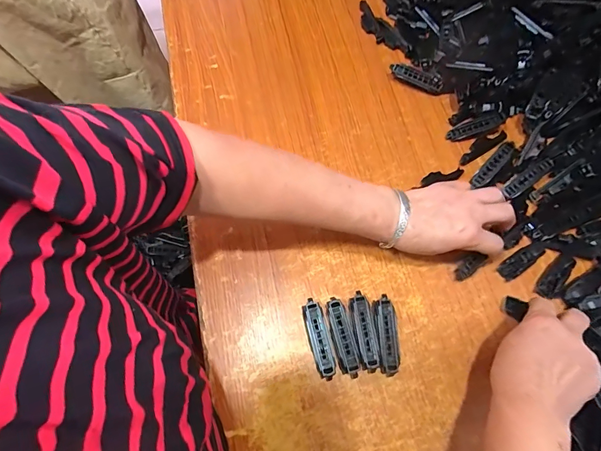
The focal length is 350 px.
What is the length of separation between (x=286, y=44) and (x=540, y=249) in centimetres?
45.4

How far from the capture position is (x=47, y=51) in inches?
24.46

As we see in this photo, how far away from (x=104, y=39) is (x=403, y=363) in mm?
722

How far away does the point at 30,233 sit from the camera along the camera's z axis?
0.594 feet

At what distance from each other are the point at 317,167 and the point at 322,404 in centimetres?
24.6

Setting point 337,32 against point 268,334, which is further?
point 337,32

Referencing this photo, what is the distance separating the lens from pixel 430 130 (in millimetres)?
496

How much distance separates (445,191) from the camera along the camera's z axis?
375 millimetres

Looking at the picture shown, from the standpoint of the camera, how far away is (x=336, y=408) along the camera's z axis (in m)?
0.37

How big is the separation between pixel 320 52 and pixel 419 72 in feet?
0.50

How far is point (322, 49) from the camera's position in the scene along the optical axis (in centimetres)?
54.1

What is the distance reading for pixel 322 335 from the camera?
0.38m

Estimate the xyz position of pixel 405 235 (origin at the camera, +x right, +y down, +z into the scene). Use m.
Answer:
(0.109, 0.010, 0.365)

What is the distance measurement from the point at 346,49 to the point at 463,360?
458 millimetres

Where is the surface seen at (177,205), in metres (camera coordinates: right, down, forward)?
(-0.099, -0.016, 0.283)

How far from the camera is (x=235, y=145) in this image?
29.2 centimetres

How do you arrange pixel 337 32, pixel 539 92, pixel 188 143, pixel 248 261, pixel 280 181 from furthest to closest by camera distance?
pixel 337 32
pixel 539 92
pixel 248 261
pixel 280 181
pixel 188 143

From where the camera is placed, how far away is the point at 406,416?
0.37 m

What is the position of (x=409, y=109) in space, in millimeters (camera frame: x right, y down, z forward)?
(156, -166, 506)

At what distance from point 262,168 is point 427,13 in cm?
44.6

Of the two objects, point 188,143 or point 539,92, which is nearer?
point 188,143

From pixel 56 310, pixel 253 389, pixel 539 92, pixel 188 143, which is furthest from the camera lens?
pixel 539 92

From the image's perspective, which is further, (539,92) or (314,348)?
(539,92)
